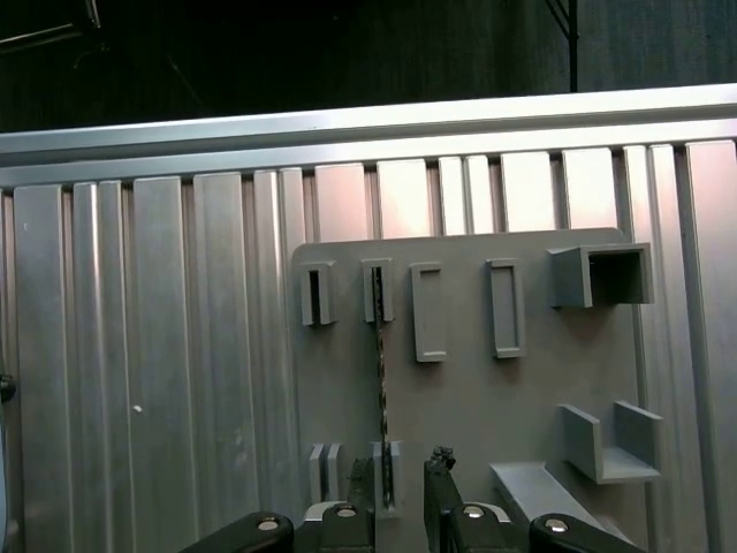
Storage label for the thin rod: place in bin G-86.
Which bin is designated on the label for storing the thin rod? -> Bin G-86
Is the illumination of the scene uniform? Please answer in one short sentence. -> No, the illumination is uneven, with bright reflections on some areas and a very dark background.
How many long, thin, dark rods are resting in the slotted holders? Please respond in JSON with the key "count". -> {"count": 1}
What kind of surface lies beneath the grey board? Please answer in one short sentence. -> The board lies on a silver metal surface with parallel grooves.
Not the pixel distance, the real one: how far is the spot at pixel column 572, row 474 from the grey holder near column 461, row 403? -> About 8.0 centimetres.
